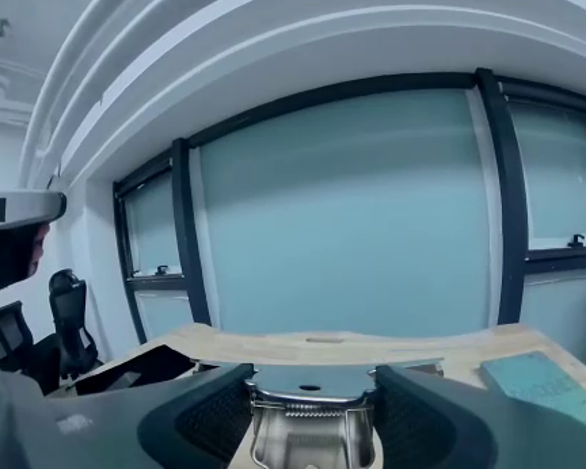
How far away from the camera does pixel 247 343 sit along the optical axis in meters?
0.610

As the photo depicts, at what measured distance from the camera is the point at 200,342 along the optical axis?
2.128 feet

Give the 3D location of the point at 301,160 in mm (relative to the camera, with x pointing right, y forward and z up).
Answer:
(37, 962, 350)

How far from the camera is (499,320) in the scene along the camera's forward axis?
1.885ft

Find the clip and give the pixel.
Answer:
[309, 439]

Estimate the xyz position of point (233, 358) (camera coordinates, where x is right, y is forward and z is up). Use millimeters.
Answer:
(-181, 524, -354)

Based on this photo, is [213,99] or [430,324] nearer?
[430,324]

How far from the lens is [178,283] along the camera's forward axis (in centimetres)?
124.1

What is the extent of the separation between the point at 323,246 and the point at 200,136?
945 mm

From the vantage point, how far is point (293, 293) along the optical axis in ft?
3.250

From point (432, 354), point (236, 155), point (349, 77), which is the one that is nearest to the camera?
point (432, 354)

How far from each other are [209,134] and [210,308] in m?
1.020

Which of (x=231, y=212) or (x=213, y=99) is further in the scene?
(x=231, y=212)

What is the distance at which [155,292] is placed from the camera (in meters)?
1.389

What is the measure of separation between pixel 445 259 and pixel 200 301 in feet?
4.366

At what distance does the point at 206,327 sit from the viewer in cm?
78.9

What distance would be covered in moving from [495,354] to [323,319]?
73.3 centimetres

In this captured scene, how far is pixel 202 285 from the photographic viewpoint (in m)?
1.191
